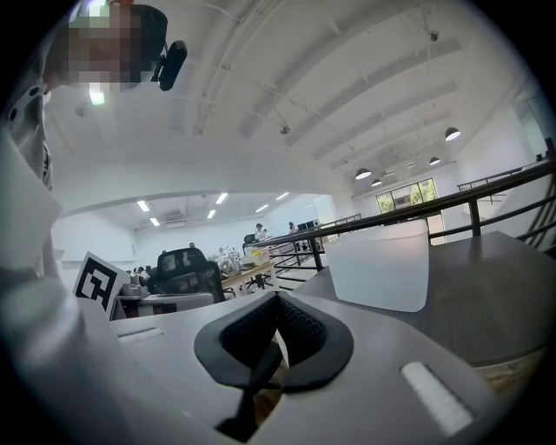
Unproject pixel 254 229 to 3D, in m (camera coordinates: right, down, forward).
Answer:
(-1.123, 0.148, 6.564)

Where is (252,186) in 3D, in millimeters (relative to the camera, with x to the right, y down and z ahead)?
(-550, -908, 2915)

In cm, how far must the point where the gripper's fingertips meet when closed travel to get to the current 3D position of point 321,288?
62.6

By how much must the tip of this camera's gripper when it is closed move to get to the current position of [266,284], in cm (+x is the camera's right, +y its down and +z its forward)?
(-18.3, 104.3, 223.8)

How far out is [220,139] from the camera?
2.531 m

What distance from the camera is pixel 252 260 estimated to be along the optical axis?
1653 millimetres

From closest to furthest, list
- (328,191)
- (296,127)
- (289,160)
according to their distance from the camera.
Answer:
(296,127)
(289,160)
(328,191)

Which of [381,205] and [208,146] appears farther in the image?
[381,205]

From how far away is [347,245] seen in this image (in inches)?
15.92

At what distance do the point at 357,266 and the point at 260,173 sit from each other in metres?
3.175

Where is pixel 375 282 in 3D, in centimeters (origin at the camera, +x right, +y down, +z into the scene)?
(31.0, 17.8, 33.6)

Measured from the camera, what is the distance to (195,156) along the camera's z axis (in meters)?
2.156

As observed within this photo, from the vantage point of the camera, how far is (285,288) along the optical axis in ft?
6.332

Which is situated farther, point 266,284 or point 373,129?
point 373,129

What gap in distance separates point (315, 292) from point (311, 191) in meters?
4.398

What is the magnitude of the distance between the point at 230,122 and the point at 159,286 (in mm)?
3275

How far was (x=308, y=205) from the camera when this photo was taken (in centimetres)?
584.1

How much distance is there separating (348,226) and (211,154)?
281.2 centimetres

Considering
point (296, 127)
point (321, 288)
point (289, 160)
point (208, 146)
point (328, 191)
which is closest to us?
point (321, 288)

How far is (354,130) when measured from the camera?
3.487 metres

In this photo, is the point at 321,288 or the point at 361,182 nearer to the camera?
the point at 321,288

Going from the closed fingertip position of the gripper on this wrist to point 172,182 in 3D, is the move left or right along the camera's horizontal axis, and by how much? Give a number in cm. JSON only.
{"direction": "left", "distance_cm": 177.2}

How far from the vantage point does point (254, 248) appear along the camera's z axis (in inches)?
70.19

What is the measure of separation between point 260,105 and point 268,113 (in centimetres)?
24.9

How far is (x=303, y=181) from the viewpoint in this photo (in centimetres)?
424.4

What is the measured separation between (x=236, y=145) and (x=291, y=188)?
1899 mm

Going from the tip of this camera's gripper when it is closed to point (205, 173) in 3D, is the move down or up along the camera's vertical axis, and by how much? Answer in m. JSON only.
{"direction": "up", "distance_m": 1.070}
